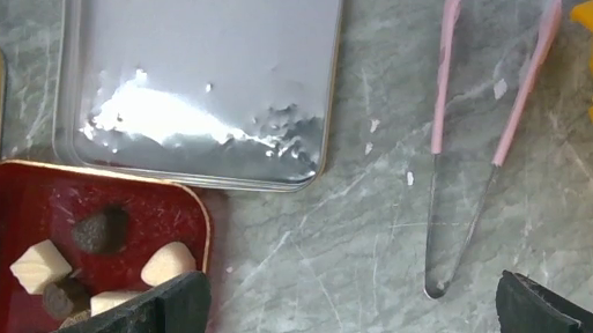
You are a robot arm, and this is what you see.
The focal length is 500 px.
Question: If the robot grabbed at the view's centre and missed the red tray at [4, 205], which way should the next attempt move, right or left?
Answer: Left.

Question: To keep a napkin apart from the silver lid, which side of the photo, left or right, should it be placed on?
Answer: Right.

